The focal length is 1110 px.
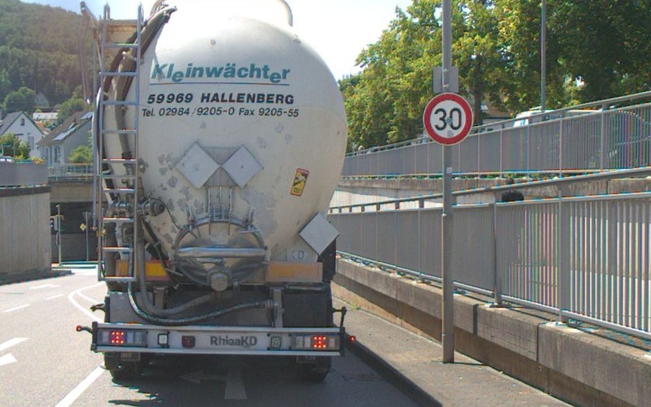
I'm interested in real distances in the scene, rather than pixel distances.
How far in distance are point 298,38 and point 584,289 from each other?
3.44m

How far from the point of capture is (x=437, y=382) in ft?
37.9

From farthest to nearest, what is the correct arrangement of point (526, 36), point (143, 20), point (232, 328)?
point (526, 36) > point (143, 20) > point (232, 328)

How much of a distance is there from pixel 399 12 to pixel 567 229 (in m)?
33.0

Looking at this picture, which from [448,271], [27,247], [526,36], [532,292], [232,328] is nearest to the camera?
[232,328]

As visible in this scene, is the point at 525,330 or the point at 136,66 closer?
the point at 136,66

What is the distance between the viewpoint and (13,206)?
4990 centimetres

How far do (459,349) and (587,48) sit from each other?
13630 millimetres

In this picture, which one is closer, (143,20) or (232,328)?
(232,328)

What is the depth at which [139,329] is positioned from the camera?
9.88 m

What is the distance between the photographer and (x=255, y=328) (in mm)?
10013

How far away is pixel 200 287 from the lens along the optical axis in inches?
429

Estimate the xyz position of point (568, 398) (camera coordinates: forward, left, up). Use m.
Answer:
(9.99, -2.17, -1.66)

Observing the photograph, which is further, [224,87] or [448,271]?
[448,271]

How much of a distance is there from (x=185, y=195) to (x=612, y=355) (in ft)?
13.1

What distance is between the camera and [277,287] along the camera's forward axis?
35.1 feet

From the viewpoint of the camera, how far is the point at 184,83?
10.2 meters

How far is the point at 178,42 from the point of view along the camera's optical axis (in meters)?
10.3

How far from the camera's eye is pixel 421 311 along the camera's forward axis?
1730 cm

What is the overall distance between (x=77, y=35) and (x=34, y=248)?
1851 inches

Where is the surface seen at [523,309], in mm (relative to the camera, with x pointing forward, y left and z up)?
(12319, -2180, -1110)

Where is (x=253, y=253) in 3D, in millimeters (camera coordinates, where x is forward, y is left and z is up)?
(9762, 641, -422)

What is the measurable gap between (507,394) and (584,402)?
0.94m
